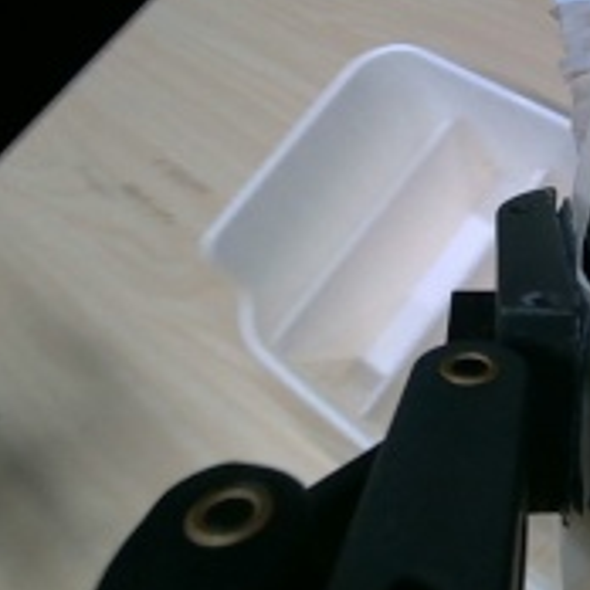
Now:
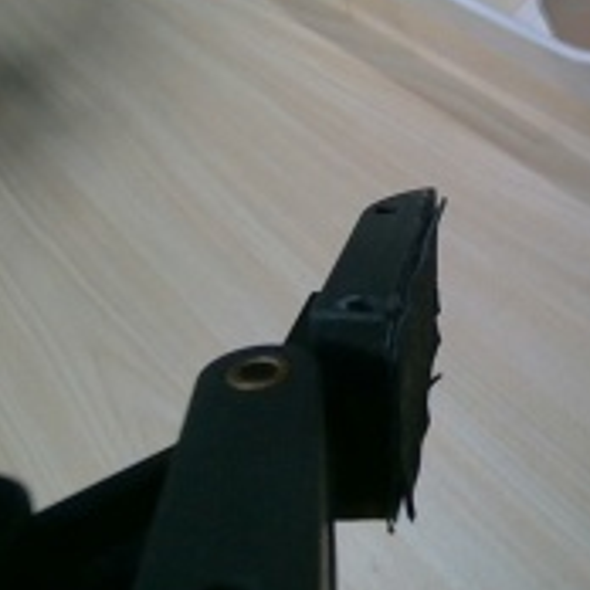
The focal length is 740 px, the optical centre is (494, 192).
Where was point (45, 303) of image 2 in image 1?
out of view
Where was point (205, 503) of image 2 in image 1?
on the gripper
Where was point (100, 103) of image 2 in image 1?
[119, 513]
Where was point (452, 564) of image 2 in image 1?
out of view
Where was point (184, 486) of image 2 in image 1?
on the gripper
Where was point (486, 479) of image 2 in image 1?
out of view
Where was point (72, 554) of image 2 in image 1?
on the gripper
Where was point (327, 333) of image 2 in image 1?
on the gripper
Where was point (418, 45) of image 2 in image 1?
hidden
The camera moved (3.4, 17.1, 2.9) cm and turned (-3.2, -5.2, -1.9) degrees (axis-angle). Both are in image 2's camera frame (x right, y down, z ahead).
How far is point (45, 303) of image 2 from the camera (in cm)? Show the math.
Match in image 1: out of view, so can't triangulate
Depth ≈ 30.4 cm
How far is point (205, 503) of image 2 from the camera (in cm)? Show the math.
Match in image 1: it moves with the camera, so can't triangulate
Depth ≈ 5.3 cm
